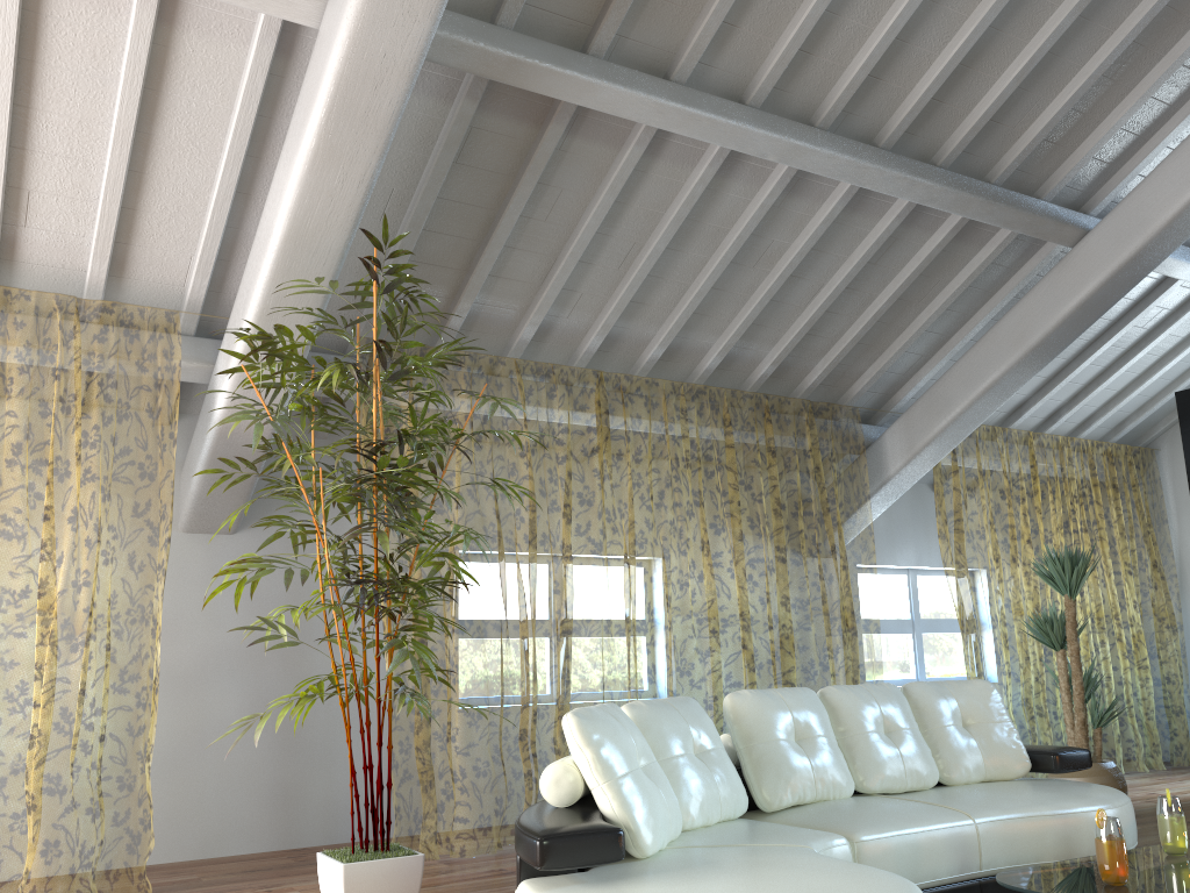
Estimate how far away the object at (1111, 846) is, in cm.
271.3
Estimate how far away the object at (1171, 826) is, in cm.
307.2
